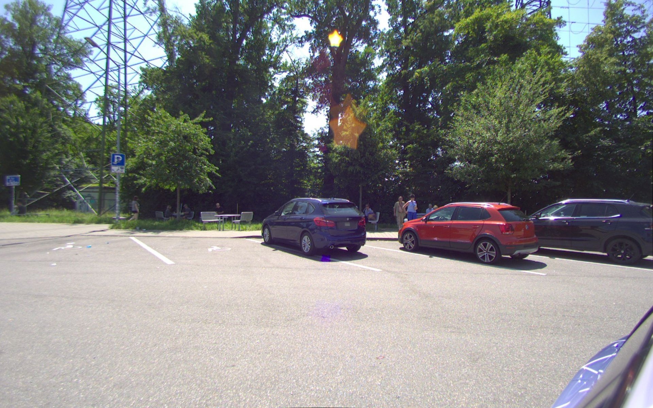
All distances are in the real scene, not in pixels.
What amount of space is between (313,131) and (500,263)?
24540mm

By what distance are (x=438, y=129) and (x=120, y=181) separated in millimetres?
27189

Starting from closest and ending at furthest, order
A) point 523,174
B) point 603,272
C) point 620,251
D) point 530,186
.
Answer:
point 603,272 < point 620,251 < point 523,174 < point 530,186

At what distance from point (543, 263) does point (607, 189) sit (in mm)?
16798

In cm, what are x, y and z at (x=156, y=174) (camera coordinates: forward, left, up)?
(1739, 853, 128)

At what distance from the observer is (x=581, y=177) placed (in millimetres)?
20095

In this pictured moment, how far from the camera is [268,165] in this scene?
26.5m

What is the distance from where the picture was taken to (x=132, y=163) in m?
30.1

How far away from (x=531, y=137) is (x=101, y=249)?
699 inches

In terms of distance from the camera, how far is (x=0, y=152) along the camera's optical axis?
2691 cm

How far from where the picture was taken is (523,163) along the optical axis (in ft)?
52.9

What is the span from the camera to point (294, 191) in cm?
2957

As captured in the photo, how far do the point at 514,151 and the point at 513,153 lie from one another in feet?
0.21

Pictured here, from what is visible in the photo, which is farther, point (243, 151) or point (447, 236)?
point (243, 151)

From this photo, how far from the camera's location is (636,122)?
1952 cm

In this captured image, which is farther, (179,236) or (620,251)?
(179,236)

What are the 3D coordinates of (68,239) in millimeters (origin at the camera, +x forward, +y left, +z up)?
(12656, 9516, -1404)

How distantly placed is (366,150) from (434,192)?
920 cm

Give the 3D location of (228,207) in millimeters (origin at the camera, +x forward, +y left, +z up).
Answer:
(29005, 8058, -610)

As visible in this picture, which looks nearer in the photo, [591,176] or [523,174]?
[523,174]

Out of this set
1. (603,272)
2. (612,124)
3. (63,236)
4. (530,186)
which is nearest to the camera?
(603,272)

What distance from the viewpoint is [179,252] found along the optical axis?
9.48 m

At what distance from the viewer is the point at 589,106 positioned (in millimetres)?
20415
